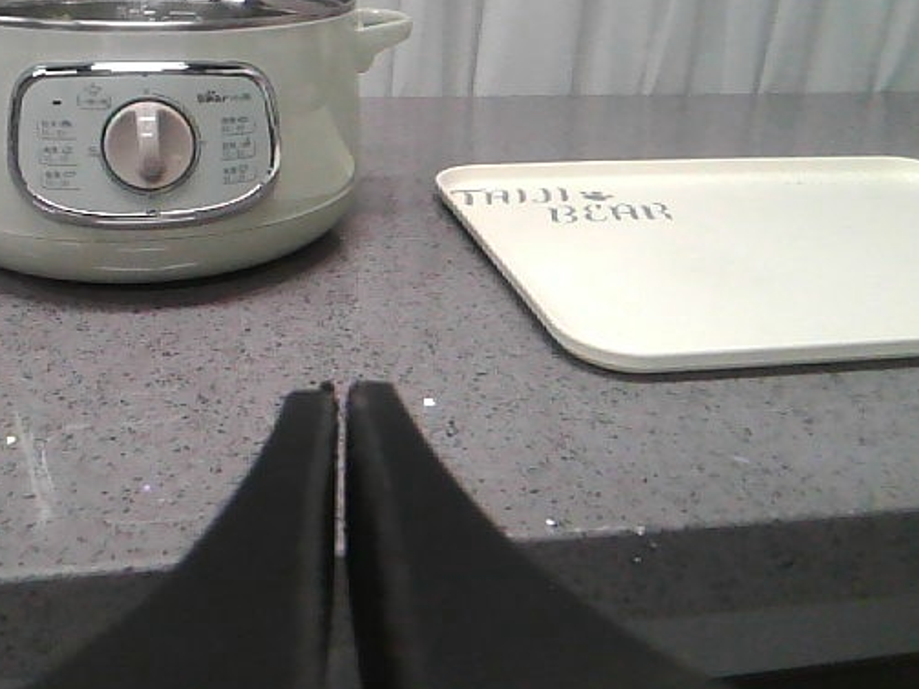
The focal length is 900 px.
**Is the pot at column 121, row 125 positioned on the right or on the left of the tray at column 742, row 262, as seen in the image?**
left

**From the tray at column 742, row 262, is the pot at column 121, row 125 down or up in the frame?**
up

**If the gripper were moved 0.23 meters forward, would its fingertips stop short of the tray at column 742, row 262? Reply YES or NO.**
YES

